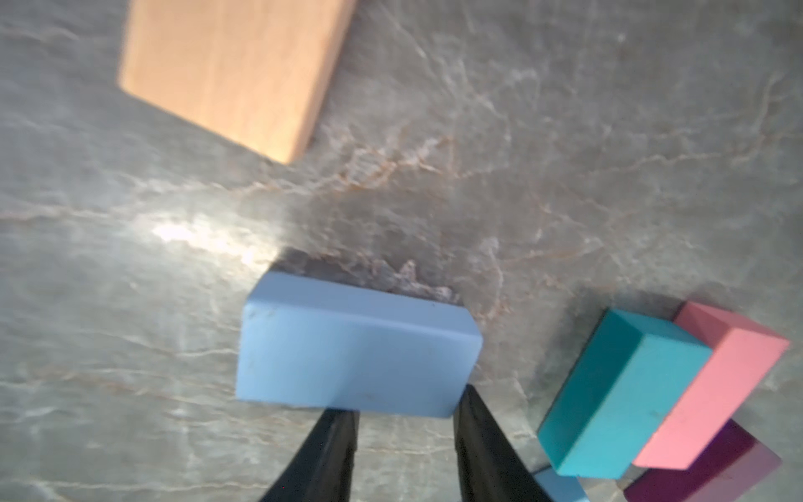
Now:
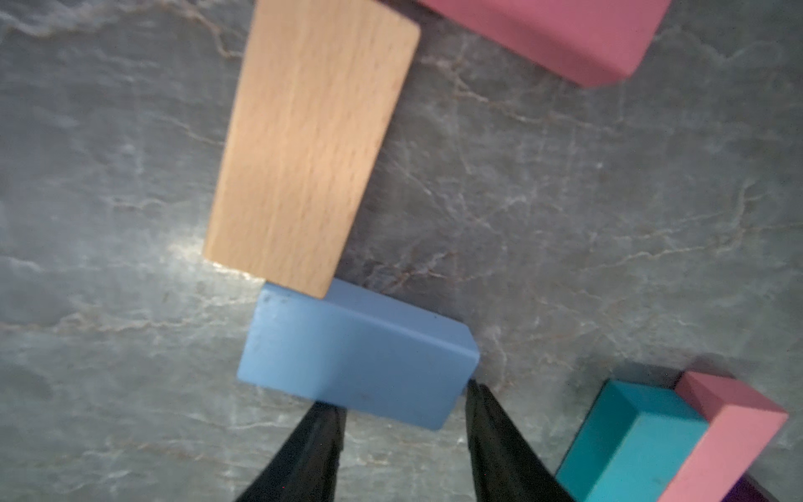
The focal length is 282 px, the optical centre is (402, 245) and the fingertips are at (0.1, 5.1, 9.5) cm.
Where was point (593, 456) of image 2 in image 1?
[588, 392]
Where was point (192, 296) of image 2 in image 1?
[121, 176]
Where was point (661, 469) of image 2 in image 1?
[659, 401]
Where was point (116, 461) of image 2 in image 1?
[35, 395]
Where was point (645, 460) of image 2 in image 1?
[645, 390]
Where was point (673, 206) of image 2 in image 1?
[695, 99]
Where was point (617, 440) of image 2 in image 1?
[616, 370]
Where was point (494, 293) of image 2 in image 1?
[494, 196]
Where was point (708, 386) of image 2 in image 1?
[712, 314]
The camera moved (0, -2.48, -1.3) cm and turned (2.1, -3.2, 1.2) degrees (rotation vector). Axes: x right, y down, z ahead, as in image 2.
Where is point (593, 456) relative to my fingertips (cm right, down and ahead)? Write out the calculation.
In image 1: (588, 392)
Lens distortion: small, but non-square pixels can throw off triangulation
Depth ≈ 10.7 cm
Right of the camera ≈ 7.3 cm
Down from the camera ≈ 7.5 cm
From the fingertips = (right, down, depth) - fingertips = (7.3, 7.5, 10.7) - (0.1, 5.1, 9.5) = (7.2, 2.4, 1.2) cm
Would closing now pinch that exact spot? no
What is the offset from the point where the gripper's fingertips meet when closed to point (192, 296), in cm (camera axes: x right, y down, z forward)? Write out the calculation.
In image 1: (121, 176)
Lens distortion: small
Without the rotation = (121, 176) rotated by (-2.1, 3.2, -1.2) degrees = (152, 195)
Shift in y = 195 - 296 = -101 px
Pixels from centre = 195 - 245 = -50 px
Depth = (focal length * move down - pixels from centre * move ahead) / shift = (282 * (-2.48) - (-50) * (-1.3)) / (-101) = (-699.36 - 65) / (-101) = -764.36 / (-101) = 7.6 cm
Right of the camera = (x - centre x) * depth / focal length = (192 - 402) * 7.6 / 282 = -5.7 cm
Down from the camera = (y - centre y) * depth / focal length = (296 - 245) * 7.6 / 282 = 1.4 cm
From the fingertips = (right, down, depth) - fingertips = (-5.7, 1.4, 7.6) - (0.1, 5.1, 9.5) = (-5.8, -3.7, -1.9) cm
Would closing now pinch that exact spot? no
